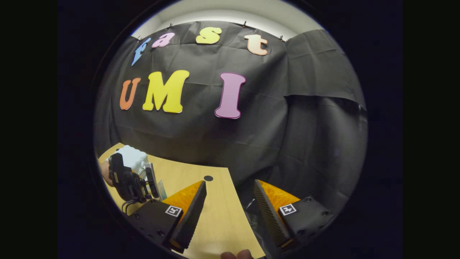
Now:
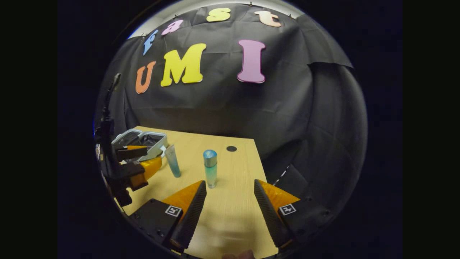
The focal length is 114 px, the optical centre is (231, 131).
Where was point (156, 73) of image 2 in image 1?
[139, 93]
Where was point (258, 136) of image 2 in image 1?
[231, 165]
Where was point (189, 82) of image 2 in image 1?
[169, 111]
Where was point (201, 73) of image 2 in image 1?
[181, 104]
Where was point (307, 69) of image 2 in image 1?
[283, 101]
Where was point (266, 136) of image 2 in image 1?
[239, 165]
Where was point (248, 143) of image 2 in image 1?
[222, 171]
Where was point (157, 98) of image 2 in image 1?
[139, 120]
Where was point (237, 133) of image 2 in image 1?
[212, 163]
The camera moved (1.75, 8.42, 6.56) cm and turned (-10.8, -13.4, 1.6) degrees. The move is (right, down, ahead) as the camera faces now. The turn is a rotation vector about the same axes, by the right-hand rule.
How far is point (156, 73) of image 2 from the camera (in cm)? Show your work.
Match in image 1: (139, 93)
Lens distortion: too large to triangulate
Depth ≈ 64.0 cm
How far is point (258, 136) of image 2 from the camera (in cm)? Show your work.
Match in image 1: (231, 165)
Lens distortion: too large to triangulate
Depth ≈ 69.8 cm
